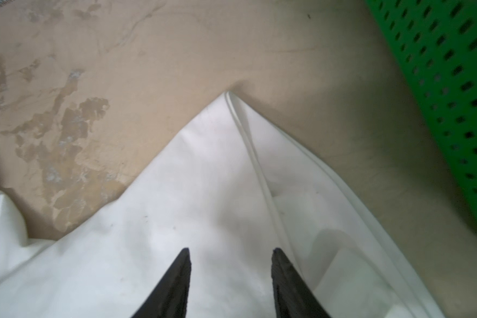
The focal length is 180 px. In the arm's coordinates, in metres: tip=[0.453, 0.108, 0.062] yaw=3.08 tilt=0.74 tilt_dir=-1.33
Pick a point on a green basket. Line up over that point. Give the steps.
Green basket: at (439, 35)
Spot straight below the gripper: (243, 248)
Gap right in the image ≈ 0.100 m
Gap up in the image ≈ 0.096 m
Image right, in the arm's axes = (cos(yaw), sin(yaw)) = (cos(3.08), sin(3.08)) = (-0.998, 0.062)
Image up, in the arm's axes = (-sin(yaw), cos(yaw)) = (-0.062, -0.998)
Move = gap right × image right + gap up × image up = 0.100 × (-0.998, 0.062) + 0.096 × (-0.062, -0.998) = (-0.106, -0.090) m
Target = tip + move = (0.453, 0.108) + (-0.106, -0.090) = (0.347, 0.018) m
Length of the move = √((-0.106)² + (-0.090)²) = 0.139 m
Lined up to begin with (within 0.02 m)? 0.139 ≥ 0.02, so no
